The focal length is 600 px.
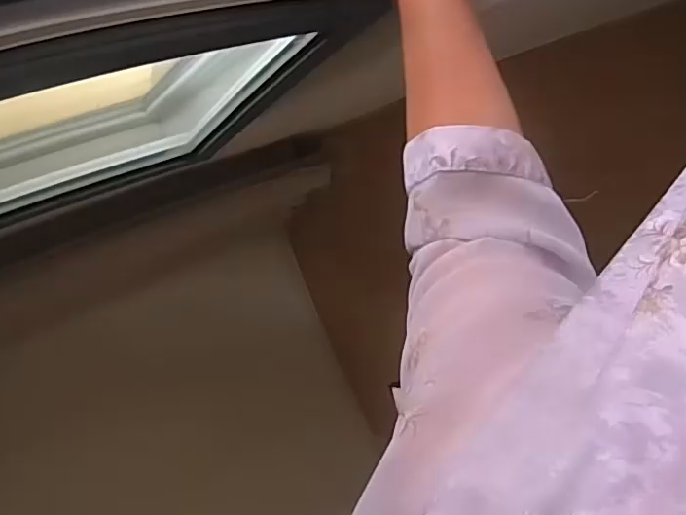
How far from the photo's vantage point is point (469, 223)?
36.7 centimetres

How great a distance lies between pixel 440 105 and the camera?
388 millimetres

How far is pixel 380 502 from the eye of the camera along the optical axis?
0.228 metres

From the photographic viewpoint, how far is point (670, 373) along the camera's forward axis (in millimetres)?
189
